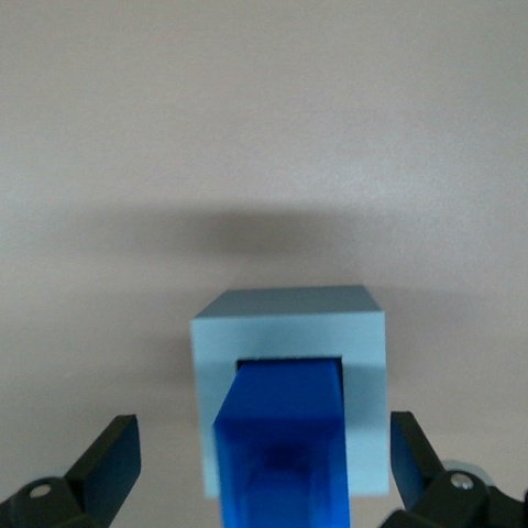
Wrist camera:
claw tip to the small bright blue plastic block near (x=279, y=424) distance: 1.6 cm
